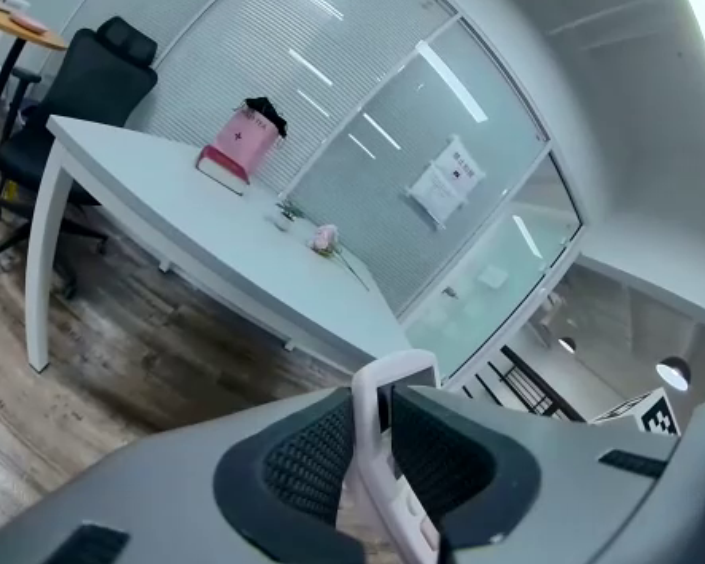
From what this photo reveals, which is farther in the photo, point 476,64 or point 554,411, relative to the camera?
point 554,411

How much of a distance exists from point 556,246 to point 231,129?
2845mm

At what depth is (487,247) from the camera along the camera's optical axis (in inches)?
76.18

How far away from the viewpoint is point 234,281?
41.1 cm

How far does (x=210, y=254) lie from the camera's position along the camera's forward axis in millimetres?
383

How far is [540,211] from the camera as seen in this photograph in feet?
5.977

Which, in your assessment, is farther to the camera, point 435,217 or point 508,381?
point 508,381

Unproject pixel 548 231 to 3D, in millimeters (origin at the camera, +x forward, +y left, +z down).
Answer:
(1921, -1922, -489)

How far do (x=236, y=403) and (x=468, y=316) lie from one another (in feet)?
6.819

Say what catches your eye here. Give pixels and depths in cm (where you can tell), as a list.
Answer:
- table (202, 236): 39.9 cm
- calculator (397, 481)

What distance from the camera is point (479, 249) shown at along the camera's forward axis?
6.349ft

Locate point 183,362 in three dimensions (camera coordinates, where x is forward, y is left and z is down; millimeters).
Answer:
(979, 784, 374)

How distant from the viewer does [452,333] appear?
221.6cm

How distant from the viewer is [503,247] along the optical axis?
1.959 meters

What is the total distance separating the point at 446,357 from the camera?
2243 millimetres

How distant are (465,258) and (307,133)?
1.381 meters

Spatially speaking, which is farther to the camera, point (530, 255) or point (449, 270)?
point (530, 255)

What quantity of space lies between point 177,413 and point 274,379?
1.943 ft
